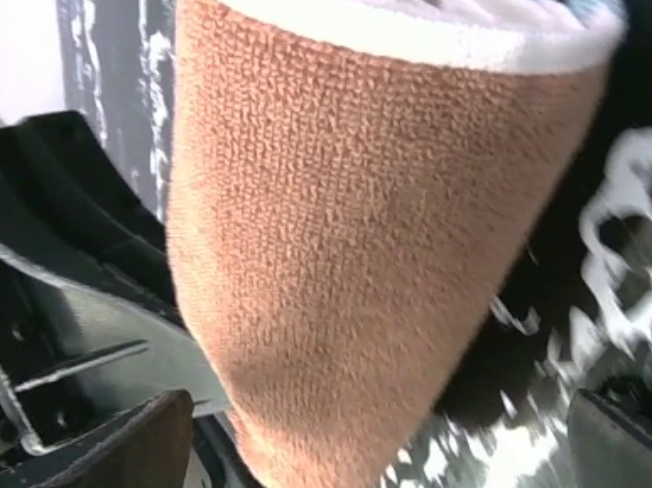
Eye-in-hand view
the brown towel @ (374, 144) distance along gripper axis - 0.006 m
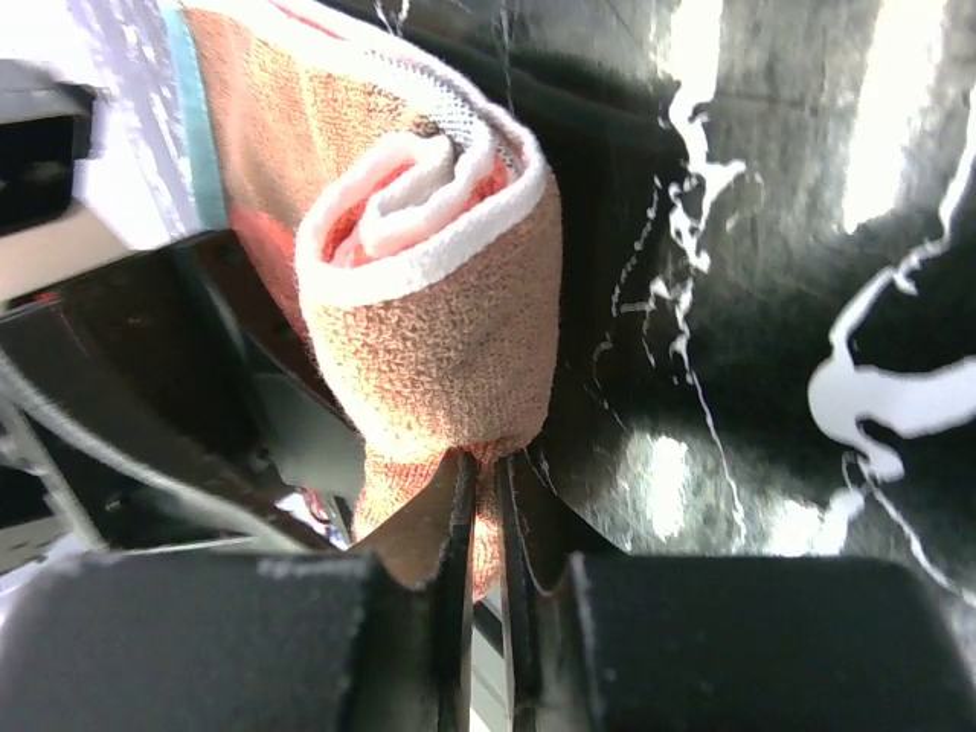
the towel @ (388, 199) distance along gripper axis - 0.010 m
